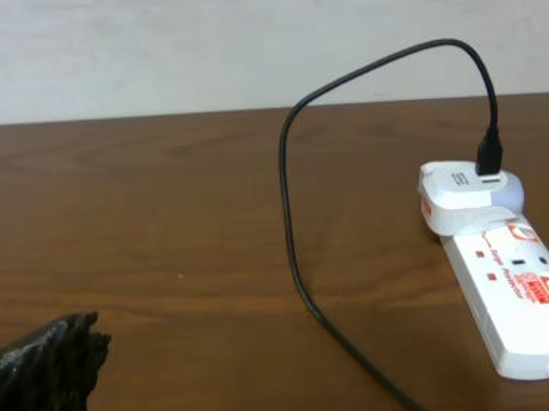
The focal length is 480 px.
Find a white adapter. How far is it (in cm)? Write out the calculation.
Location: (521, 293)
Edges: (459, 284), (543, 244)
Size in pixels = sqrt((543 - 459)**2 + (284 - 244)**2) = 93 px
Actual size ~ 6.0 cm
Distance from the camera = focal length * actual size / size in pixels = 480 * 6.0 / 93 = 31.0 cm
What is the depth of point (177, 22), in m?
0.551
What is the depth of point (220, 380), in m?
0.276
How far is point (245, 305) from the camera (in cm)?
32.5
